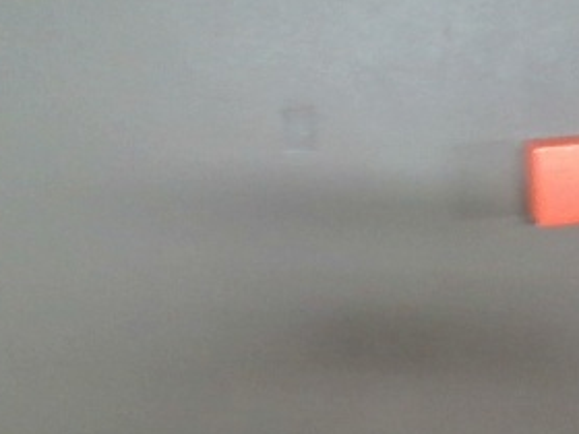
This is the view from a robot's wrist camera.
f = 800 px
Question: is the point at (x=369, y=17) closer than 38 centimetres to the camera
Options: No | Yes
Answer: No

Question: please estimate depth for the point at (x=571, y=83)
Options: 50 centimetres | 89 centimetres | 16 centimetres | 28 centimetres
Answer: 50 centimetres

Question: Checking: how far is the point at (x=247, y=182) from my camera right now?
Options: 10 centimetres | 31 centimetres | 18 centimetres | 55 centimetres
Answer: 55 centimetres

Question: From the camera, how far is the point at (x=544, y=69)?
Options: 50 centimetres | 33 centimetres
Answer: 50 centimetres

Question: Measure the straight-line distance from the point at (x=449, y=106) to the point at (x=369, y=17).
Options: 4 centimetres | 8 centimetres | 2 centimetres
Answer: 8 centimetres

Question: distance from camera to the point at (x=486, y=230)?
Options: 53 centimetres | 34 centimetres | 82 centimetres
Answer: 53 centimetres

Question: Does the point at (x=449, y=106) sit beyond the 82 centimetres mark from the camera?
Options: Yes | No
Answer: No

